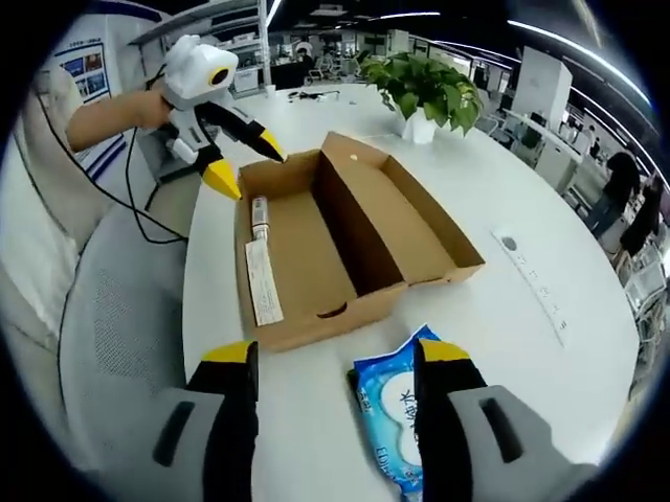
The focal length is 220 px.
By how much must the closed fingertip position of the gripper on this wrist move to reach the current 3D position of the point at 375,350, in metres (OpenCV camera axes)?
(0.037, 0.069, 0.112)

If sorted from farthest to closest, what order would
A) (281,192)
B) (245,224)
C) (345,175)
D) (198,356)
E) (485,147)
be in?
(485,147), (281,192), (345,175), (245,224), (198,356)

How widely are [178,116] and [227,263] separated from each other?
0.232m

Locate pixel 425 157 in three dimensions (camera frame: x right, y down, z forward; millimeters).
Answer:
(255, -254, 550)

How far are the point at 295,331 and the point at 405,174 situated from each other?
346mm

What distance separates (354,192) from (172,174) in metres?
2.737

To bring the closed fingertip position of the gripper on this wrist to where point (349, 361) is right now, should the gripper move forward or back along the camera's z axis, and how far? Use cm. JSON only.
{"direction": "forward", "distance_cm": 10.5}

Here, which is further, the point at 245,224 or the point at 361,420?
the point at 245,224

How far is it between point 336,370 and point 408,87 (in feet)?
2.124

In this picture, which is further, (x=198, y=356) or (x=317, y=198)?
(x=317, y=198)

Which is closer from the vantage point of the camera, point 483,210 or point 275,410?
point 275,410

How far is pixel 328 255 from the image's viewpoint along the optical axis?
0.328 m

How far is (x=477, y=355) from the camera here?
8.78 inches

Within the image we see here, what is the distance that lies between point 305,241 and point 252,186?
0.146 metres

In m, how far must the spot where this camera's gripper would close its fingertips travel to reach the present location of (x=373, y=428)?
0.126

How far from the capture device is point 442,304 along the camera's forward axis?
27.6 centimetres

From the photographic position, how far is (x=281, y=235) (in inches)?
13.93

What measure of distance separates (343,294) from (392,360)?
11.3 cm

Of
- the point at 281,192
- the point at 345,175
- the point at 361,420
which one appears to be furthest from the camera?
the point at 281,192

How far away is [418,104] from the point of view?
0.476 metres

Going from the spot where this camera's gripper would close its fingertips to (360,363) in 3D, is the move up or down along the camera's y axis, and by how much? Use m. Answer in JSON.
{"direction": "down", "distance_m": 0.062}

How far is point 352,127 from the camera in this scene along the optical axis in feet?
2.250

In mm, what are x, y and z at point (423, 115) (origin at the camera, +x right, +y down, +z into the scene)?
(261, -390, 531)

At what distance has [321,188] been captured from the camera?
402mm

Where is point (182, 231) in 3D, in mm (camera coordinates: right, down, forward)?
(-1196, -122, 1429)

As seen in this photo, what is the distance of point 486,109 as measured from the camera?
201.3 centimetres

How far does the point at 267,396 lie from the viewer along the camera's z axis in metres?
0.201
